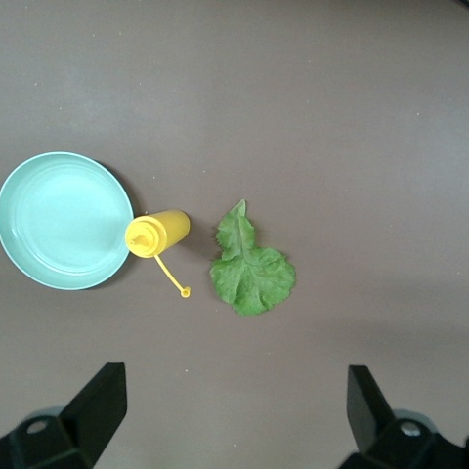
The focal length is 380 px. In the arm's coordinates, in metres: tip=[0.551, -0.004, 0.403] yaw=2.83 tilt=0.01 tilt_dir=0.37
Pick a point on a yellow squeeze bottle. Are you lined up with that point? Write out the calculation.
Yellow squeeze bottle: pixel (152, 234)
Where the gripper would land: (257, 242)
Offset right in the picture: about -0.110 m
Offset up in the picture: about 0.033 m
Picture right, in the arm's axes = (cos(yaw), sin(yaw)) = (cos(2.83), sin(2.83)) = (-0.952, 0.307)
Picture up, in the arm's axes = (-sin(yaw), cos(yaw)) = (-0.307, -0.952)
Move = offset right * picture right + offset up * picture up = -0.110 * (-0.952, 0.307) + 0.033 * (-0.307, -0.952) = (0.095, -0.065) m
New position = tip + move = (0.551, -0.004) + (0.095, -0.065) = (0.646, -0.069) m
Distance to move = sqrt(0.095^2 + (-0.065)^2) = 0.115 m
Lined up (within 0.02 m)? 0.115 >= 0.02, so no
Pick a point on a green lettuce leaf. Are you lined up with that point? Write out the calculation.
Green lettuce leaf: pixel (253, 277)
Where the gripper would land: (257, 242)
Offset right in the picture: about -0.007 m
Offset up in the picture: about -0.051 m
Picture right, in the arm's axes = (cos(yaw), sin(yaw)) = (cos(2.83), sin(2.83)) = (-0.952, 0.307)
Picture up, in the arm's axes = (-sin(yaw), cos(yaw)) = (-0.307, -0.952)
Move = offset right * picture right + offset up * picture up = -0.007 * (-0.952, 0.307) + (-0.051) * (-0.307, -0.952) = (0.022, 0.046) m
New position = tip + move = (0.551, -0.004) + (0.022, 0.046) = (0.573, 0.042) m
Distance to move = sqrt(0.022^2 + 0.046^2) = 0.051 m
Lined up (within 0.02 m)? 0.051 >= 0.02, so no
